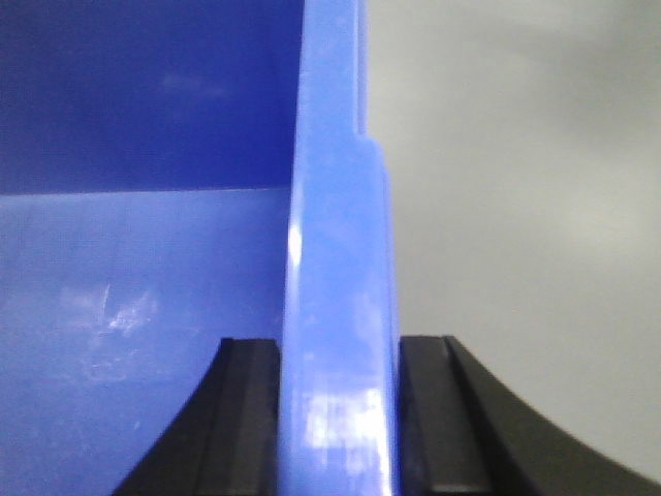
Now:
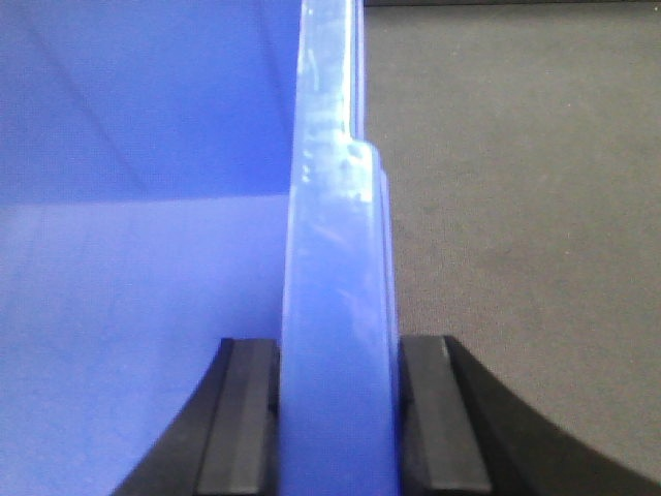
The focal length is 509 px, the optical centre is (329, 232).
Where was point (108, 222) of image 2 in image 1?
[98, 204]
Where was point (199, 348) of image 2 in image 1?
[192, 333]
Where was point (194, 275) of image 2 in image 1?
[186, 258]
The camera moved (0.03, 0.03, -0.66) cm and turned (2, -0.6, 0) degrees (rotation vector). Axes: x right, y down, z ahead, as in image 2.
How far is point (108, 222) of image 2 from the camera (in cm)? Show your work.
Match in image 1: (98, 204)
Lens distortion: small
Without the rotation = (98, 204) rotated by (-2, 0.6, 0) degrees = (105, 222)
Disparity in x = 105 - 108 = -3 px, too small to triangulate
Depth by eye ≈ 33.5 cm
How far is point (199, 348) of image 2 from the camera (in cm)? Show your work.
Match in image 1: (192, 333)
Lens distortion: small
Without the rotation = (192, 333) rotated by (-2, 0.6, 0) degrees = (197, 351)
Disparity in y = 351 - 348 = 3 px, too small to triangulate
Depth by eye ≈ 28.9 cm
